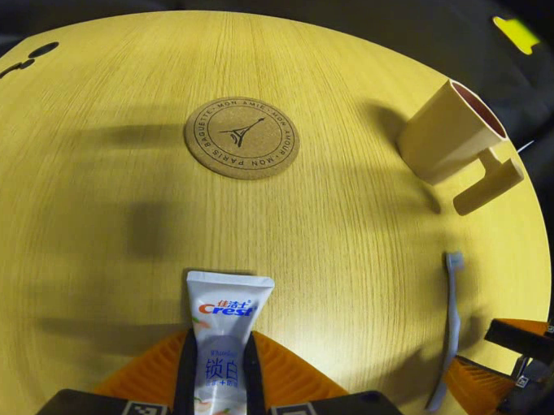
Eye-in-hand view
Quick one: the spot at <385, 382> or the spot at <417, 110>, which is farther out from the camera?
The spot at <417, 110>

Which object, the spot at <288, 221> or the spot at <285, 304>, has more distance to the camera?
The spot at <288, 221>

Find the distance between the spot at <72, 108> and the camera.
18.0 cm

How far is the spot at <385, 382> from the spot at <113, 278>?
22.5 cm

How much distance separates the camera from the spot at <113, 278>?
13.5 cm

